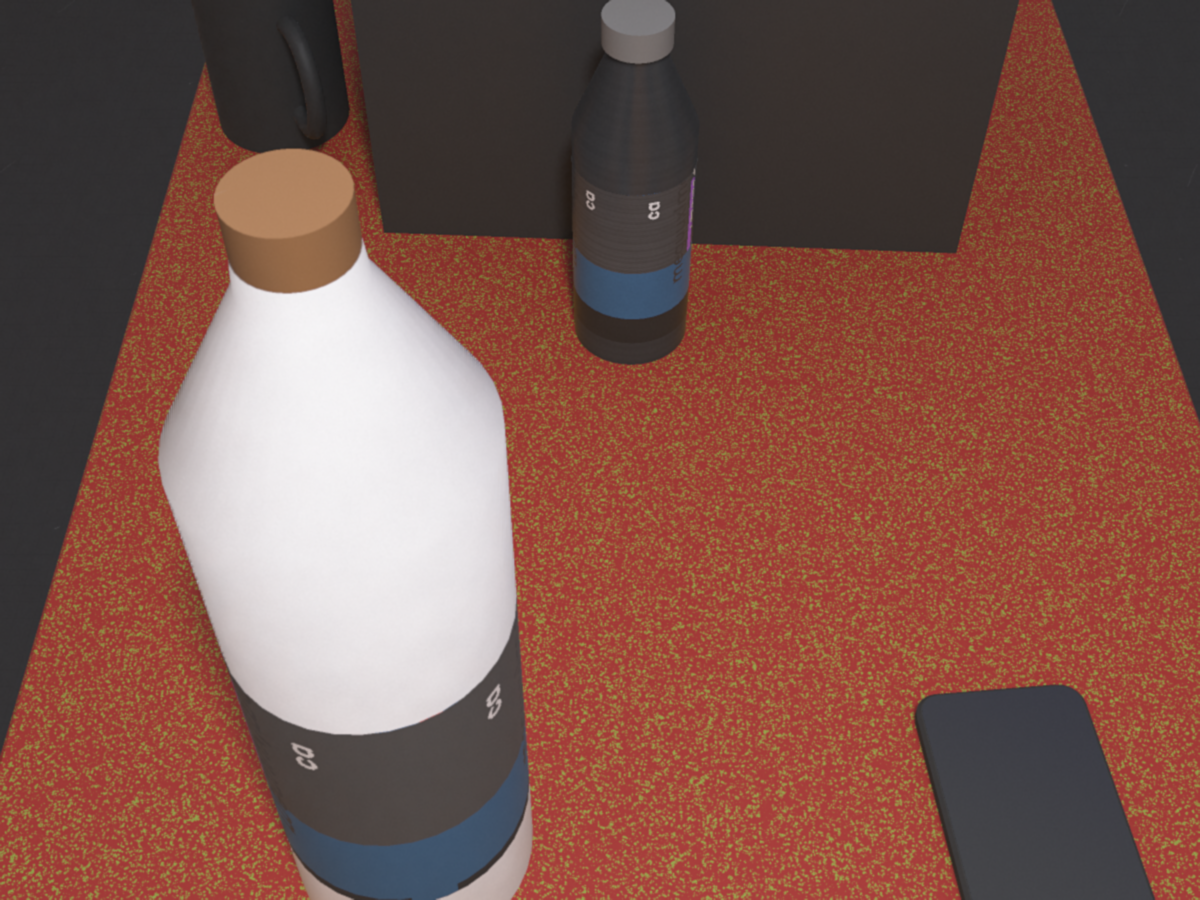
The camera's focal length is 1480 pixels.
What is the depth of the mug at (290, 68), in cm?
78.4
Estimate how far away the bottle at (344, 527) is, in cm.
37.8
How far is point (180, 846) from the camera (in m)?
0.553
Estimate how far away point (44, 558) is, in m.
1.401
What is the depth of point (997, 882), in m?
0.537
